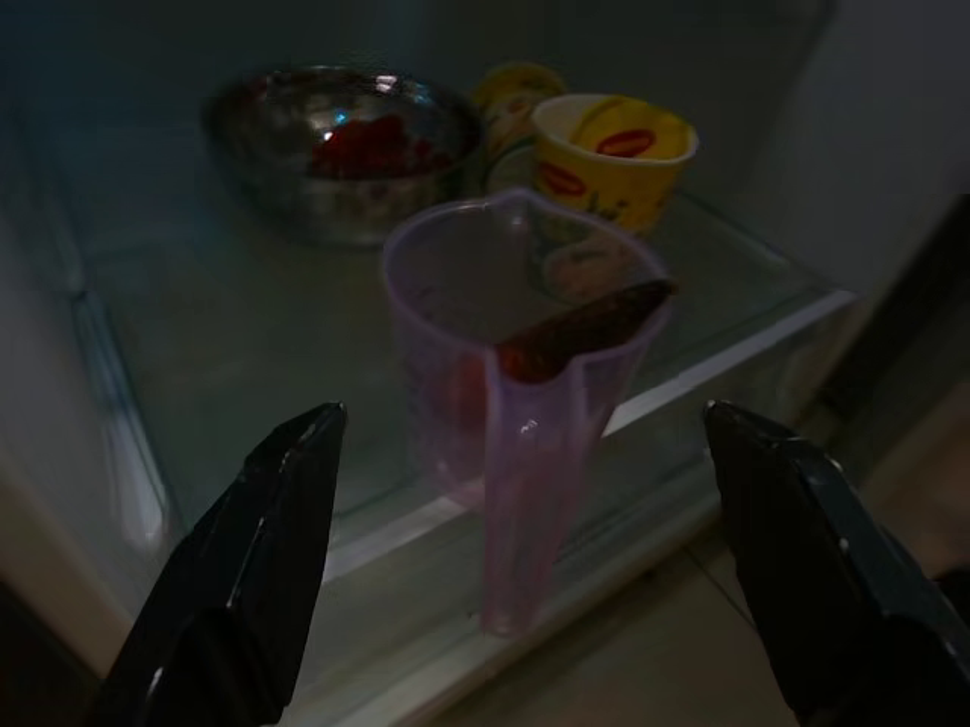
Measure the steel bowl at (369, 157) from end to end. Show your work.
Physical span ≈ 17.0 cm
Edges: (211, 148), (481, 164)
Apparent span = √((481 − 211)² + (164 − 148)²) = 270 px
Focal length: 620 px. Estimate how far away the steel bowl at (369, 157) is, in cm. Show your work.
Distance = focal length × physical span / apparent span = 620 × 17.0 / 270 = 39.0 cm
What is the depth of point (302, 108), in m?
0.427
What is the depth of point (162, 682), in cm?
6.0
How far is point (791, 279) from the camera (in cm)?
46.5
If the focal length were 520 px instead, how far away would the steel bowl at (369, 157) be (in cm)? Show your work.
Distance = focal length × physical span / apparent span = 520 × 17.0 / 270 = 32.7 cm
